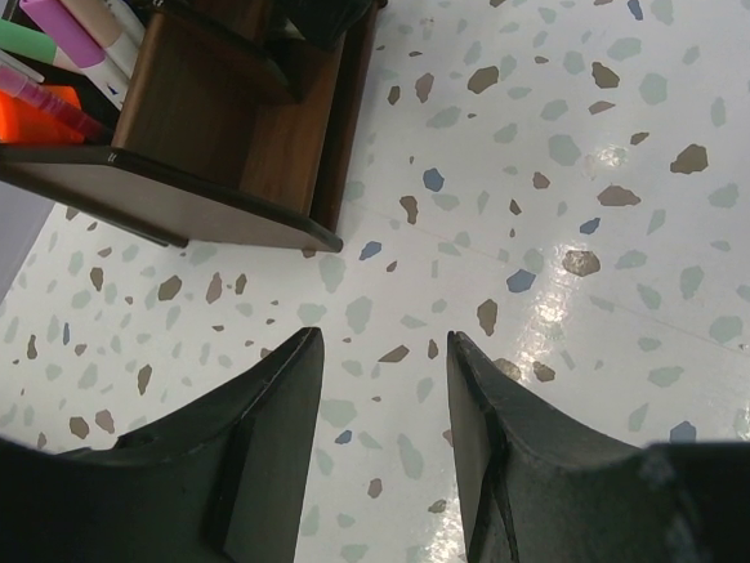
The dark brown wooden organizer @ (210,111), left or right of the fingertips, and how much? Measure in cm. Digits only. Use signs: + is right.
-9
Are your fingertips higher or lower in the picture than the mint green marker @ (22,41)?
Lower
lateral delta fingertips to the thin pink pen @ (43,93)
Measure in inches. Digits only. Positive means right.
-6
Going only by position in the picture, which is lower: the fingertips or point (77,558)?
Point (77,558)
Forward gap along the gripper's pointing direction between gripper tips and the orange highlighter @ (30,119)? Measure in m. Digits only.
0.12
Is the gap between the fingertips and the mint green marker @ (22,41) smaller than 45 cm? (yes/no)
Yes
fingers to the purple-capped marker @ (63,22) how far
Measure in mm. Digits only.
183
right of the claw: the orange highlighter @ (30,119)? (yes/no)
No
